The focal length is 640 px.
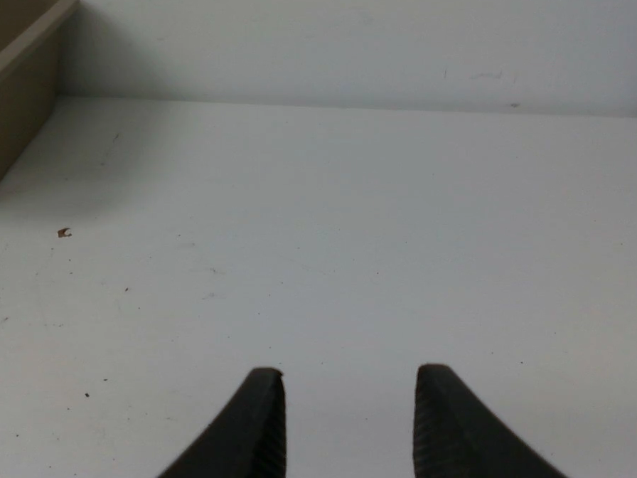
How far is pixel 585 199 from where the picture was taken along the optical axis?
0.468 m

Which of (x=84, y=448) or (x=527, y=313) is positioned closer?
(x=84, y=448)

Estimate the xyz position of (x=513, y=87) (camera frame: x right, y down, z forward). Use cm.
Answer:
(17.3, -13.5, 57.3)

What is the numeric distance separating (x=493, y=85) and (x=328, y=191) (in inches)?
8.28

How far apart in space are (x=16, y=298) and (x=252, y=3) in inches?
12.02

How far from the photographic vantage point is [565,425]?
0.987ft

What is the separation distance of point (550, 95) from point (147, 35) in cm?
35.5

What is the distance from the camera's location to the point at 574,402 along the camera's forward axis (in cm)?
31.3

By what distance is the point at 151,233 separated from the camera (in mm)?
412

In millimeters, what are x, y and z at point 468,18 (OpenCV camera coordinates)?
(124, -184, 538)

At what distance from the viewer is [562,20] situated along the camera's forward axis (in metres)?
0.539

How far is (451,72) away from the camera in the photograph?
565 millimetres

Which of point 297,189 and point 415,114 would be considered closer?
point 297,189

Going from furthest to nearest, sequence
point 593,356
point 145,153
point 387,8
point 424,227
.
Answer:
point 387,8 > point 145,153 > point 424,227 > point 593,356

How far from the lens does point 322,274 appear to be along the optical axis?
0.385 metres

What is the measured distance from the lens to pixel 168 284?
0.372 metres

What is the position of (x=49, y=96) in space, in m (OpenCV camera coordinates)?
(-0.213, -0.113, 0.520)

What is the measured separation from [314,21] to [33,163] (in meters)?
0.248

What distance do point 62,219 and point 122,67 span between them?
0.199 metres

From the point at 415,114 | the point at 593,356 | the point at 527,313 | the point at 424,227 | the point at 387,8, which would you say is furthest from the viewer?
the point at 415,114

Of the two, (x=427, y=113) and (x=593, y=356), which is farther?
(x=427, y=113)

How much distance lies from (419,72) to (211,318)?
0.321 meters

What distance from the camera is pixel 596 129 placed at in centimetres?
56.4
